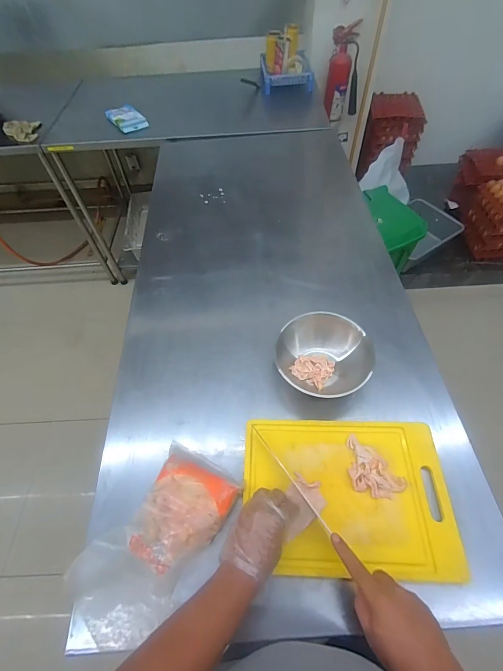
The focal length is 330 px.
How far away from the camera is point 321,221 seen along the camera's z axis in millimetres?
1018

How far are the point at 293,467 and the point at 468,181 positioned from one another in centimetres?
220.1

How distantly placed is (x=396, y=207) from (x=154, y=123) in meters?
1.261

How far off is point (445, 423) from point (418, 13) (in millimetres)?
2445

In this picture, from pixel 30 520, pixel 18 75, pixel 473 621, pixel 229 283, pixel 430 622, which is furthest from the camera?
pixel 18 75

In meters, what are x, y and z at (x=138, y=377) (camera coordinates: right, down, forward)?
(-0.247, 0.092, 0.714)

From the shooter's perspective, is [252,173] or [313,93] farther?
[313,93]

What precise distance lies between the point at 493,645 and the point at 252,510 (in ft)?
3.929

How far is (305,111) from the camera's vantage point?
1605 mm

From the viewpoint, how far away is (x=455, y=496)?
57.7 centimetres

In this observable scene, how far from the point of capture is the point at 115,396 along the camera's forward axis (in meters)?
0.701

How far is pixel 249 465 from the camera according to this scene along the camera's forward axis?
59.7 cm

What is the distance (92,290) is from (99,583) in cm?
202.7

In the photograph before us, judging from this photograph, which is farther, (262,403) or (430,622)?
(262,403)

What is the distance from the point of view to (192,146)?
4.246 ft

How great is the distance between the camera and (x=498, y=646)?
1.037 meters

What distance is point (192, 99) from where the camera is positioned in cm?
161.4

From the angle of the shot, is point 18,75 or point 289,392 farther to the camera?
point 18,75

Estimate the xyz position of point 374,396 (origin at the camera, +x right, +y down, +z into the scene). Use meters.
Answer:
(0.254, 0.127, 0.677)

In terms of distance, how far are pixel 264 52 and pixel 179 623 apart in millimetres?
2060

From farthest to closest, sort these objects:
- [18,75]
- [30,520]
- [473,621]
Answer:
1. [18,75]
2. [30,520]
3. [473,621]

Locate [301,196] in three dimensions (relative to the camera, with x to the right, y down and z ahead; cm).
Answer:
(16.8, -46.6, 109.3)

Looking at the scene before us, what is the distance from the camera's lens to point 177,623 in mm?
368
